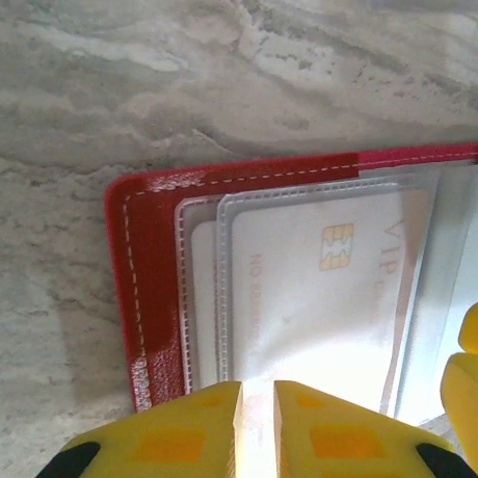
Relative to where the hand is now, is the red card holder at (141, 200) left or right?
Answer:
It's left for the red card holder at (141, 200).
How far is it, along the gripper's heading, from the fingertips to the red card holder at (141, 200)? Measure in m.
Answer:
Still 0.009 m.
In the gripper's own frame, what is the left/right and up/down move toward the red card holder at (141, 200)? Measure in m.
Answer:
Move 0.023 m to the left and 0.046 m up.
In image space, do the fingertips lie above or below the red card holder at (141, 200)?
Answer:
In the picture, the fingertips are below the red card holder at (141, 200).
